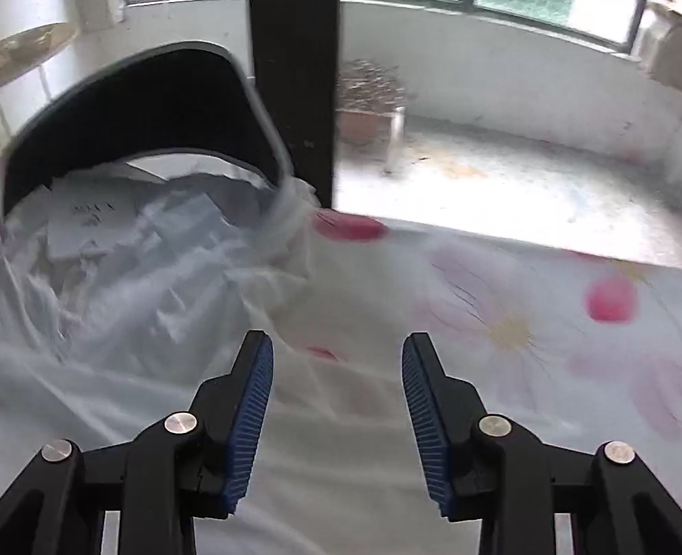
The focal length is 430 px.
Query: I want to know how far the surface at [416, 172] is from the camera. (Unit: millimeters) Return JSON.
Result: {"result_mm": 1452}
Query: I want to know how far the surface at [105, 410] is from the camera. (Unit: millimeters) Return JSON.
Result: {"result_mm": 169}
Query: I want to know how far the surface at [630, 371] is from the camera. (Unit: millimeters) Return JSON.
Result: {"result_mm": 188}
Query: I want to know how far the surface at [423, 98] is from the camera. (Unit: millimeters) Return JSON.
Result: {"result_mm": 1573}
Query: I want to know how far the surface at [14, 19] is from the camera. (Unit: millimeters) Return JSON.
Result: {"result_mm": 1024}
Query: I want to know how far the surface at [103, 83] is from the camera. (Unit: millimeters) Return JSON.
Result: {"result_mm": 240}
